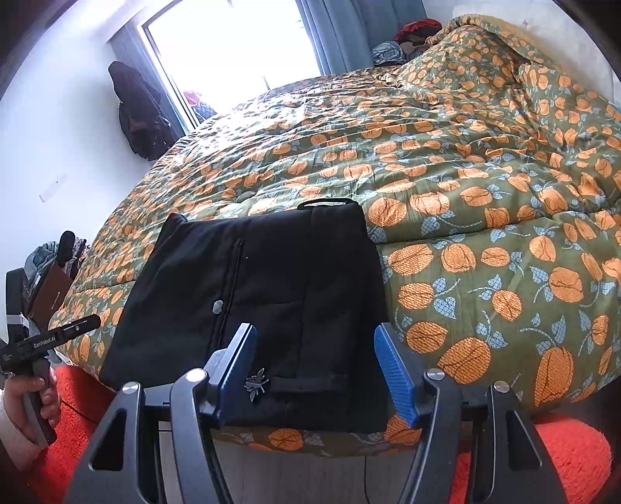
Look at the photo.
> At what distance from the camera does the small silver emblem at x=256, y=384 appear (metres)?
0.14 m
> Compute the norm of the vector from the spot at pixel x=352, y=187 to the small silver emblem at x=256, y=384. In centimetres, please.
28 cm
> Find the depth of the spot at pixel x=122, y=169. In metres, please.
1.78 m
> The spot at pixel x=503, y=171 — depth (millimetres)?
241 mm
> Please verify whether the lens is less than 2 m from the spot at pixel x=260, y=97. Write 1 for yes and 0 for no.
1
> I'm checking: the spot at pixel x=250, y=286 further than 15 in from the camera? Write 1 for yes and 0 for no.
0
